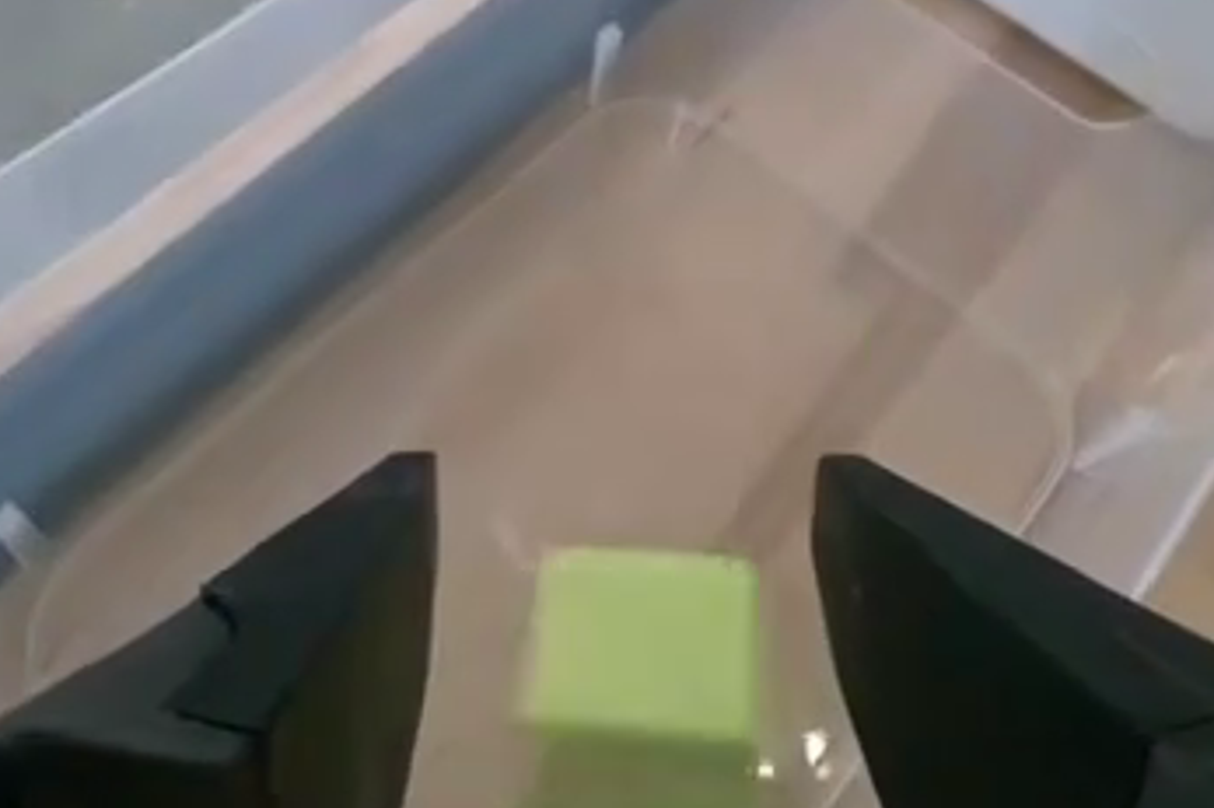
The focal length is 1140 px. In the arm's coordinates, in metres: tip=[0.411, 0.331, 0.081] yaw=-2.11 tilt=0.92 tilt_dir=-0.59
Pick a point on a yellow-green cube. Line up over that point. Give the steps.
Yellow-green cube: pixel (641, 655)
Going straight down, the gripper lands at: (588, 677)
Gap right in the picture ≈ 0.007 m
Gap up in the picture ≈ 0.003 m
Picture right, in the arm's axes = (cos(yaw), sin(yaw)) = (cos(-2.11), sin(-2.11)) = (-0.513, -0.858)
Picture up, in the arm's axes = (-sin(yaw), cos(yaw)) = (0.858, -0.513)
Move = gap right * picture right + gap up * picture up = 0.007 * (-0.513, -0.858) + 0.003 * (0.858, -0.513) = (-0.001, -0.008) m
New position = tip + move = (0.411, 0.331) + (-0.001, -0.008) = (0.410, 0.323) m
Length of the move = sqrt((-0.001)^2 + (-0.008)^2) = 0.008 m
Already lined up (within 0.02 m)? 0.008 < 0.02, so yes
